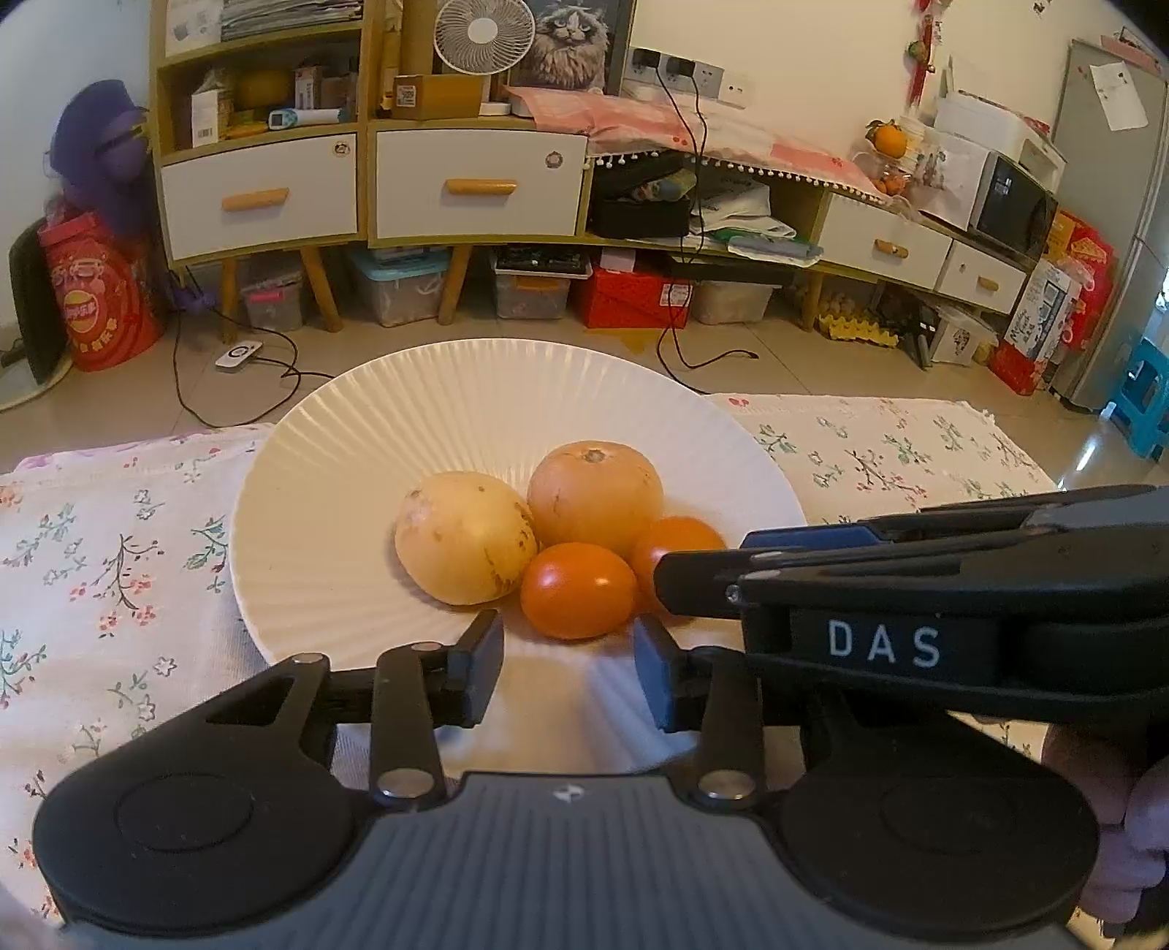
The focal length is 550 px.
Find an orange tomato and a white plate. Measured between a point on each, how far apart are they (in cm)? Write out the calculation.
Orange tomato: at (578, 592), depth ≈ 17.2 cm
White plate: at (318, 579), depth ≈ 16.6 cm
Gap across the image ≈ 8.6 cm
Depth gap = 17.2 - 16.6 = 0.6 cm
Straight-line distance = √(gap across the image² + depth gap²) = √(8.6² + 0.6²) = 8.6 cm
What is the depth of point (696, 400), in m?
0.250
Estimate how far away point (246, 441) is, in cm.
24.0
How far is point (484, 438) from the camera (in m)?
0.245
